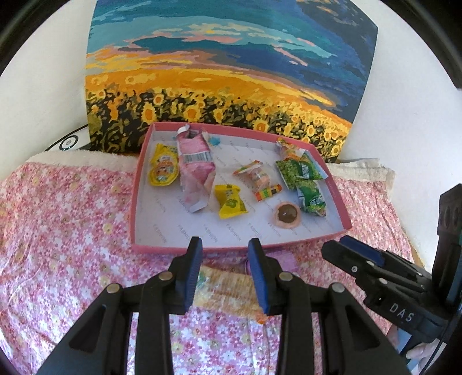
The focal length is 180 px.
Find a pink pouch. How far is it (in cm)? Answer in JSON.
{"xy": [196, 166], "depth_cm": 14.4}
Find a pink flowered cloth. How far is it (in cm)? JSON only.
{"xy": [71, 204], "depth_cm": 15.3}
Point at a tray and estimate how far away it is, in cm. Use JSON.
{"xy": [162, 227], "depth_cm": 17.4}
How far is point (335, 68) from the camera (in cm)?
19.9
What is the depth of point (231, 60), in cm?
18.5
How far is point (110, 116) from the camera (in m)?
0.20
